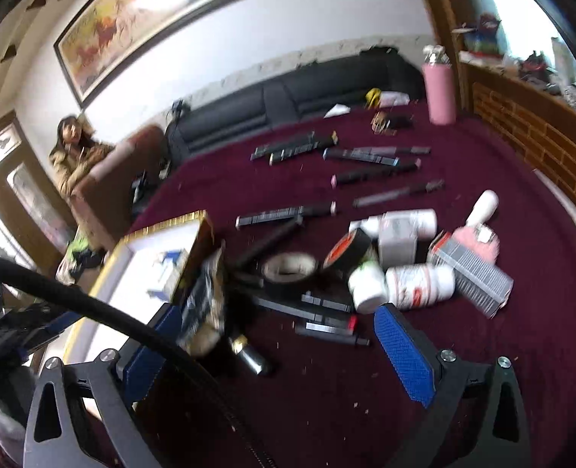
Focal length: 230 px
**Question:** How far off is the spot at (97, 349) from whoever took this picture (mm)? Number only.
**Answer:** 240

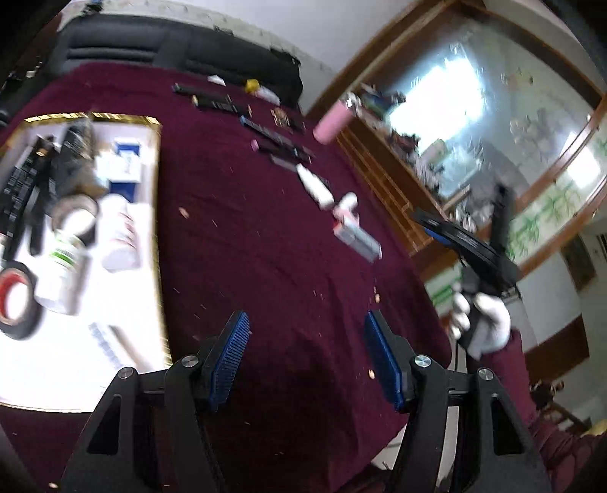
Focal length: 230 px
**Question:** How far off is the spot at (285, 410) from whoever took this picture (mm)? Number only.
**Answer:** 173

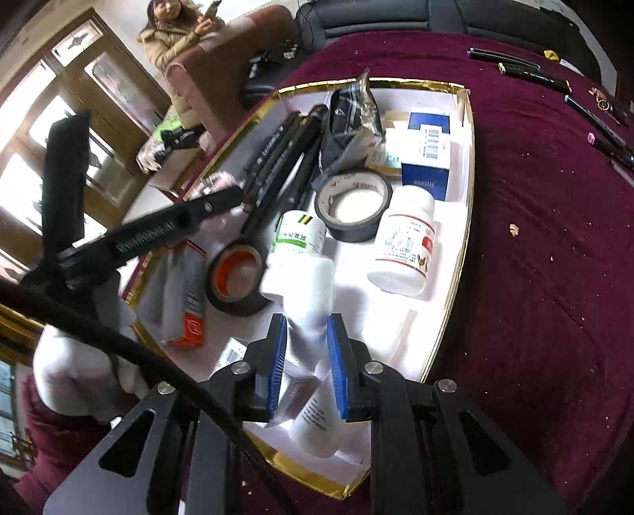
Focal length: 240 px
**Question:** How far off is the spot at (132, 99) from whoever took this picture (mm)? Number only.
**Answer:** 1772

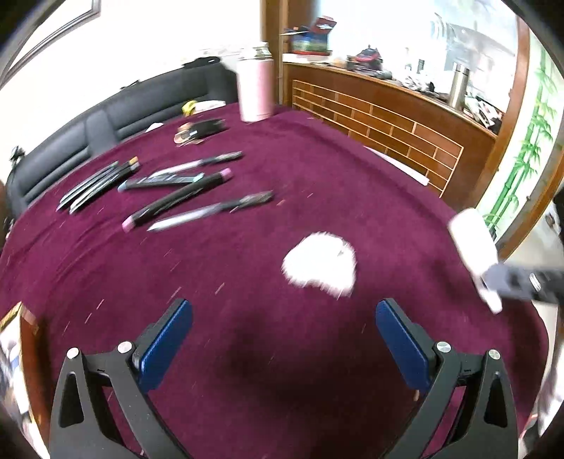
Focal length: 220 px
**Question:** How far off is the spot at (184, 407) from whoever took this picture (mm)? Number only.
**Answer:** 104

